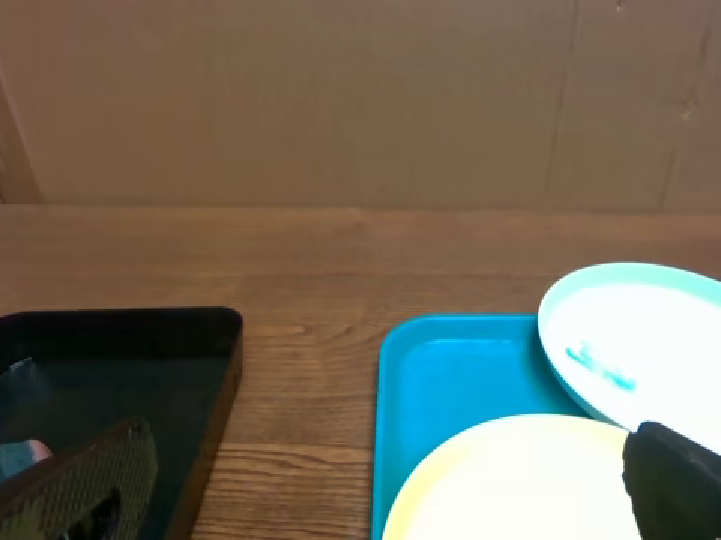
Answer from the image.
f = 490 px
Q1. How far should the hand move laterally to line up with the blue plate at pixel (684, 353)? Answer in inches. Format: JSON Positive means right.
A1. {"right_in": 8.5}

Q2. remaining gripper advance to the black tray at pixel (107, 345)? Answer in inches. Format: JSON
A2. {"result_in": 9.0}

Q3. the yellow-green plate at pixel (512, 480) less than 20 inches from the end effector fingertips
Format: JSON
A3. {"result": true}

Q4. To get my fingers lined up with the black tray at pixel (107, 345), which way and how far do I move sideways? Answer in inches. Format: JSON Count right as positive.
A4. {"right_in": -8.4}

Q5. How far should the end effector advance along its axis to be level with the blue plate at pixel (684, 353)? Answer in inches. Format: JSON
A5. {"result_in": 8.9}

